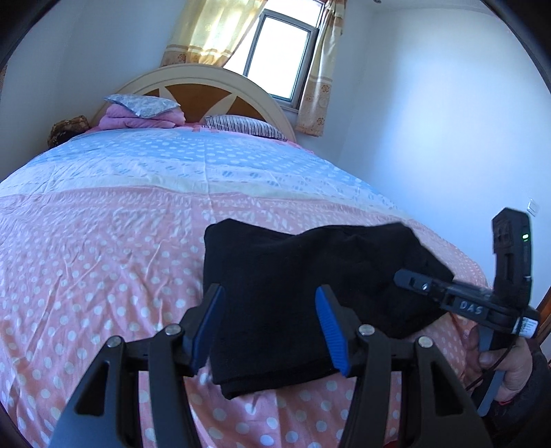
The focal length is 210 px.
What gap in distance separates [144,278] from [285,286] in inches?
5.54

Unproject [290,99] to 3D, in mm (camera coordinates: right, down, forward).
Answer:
(217, -1354, 1781)

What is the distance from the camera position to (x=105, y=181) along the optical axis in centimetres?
32.9

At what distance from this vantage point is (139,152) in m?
0.537

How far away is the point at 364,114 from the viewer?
1.782 meters

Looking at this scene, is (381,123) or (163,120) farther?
(381,123)

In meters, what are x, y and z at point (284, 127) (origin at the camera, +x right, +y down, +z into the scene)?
(0.142, -1.004, 1.790)

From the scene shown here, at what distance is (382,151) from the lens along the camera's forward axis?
167.5cm

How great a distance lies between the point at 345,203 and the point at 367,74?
2.129 m

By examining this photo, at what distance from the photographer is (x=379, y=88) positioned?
1530 mm

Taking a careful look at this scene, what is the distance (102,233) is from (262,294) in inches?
9.14

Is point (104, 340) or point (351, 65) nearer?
point (104, 340)

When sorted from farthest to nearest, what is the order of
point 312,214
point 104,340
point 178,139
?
1. point 178,139
2. point 312,214
3. point 104,340

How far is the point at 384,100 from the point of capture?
1514 millimetres

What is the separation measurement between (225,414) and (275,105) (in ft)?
6.635

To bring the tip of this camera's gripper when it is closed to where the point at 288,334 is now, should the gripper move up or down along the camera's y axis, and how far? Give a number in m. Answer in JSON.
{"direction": "down", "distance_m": 0.040}

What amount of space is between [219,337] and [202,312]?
68 millimetres

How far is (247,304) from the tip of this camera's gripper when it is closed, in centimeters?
4.0

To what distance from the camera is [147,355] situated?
6.1 cm

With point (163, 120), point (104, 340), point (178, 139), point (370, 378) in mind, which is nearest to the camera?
point (370, 378)

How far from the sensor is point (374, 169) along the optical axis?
1789 millimetres

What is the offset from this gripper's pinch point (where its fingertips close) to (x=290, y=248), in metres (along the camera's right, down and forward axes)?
(0.021, -0.022, 0.074)

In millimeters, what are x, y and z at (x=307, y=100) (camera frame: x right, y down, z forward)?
(366, -1289, 1696)

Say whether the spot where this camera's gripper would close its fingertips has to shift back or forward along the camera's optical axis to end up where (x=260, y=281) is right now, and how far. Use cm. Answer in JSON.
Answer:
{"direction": "forward", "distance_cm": 4.5}

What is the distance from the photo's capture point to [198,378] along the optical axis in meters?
0.121

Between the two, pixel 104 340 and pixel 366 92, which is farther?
pixel 366 92

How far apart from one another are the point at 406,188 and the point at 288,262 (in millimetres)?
1751
